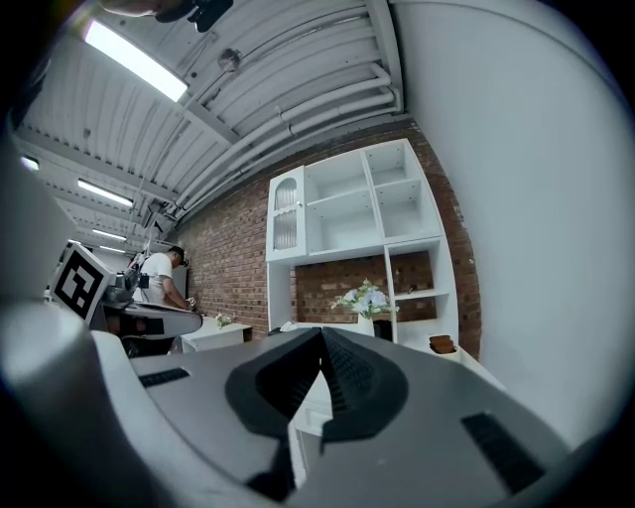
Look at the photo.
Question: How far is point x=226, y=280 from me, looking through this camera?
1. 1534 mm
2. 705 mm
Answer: 1

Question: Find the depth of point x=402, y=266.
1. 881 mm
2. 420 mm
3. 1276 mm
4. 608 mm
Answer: 1

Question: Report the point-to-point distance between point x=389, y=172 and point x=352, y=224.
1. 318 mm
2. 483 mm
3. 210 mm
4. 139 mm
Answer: 2

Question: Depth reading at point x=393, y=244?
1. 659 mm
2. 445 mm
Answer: 1

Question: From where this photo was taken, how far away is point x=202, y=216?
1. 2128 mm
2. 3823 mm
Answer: 1

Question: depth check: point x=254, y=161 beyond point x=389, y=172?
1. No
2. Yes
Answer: 2

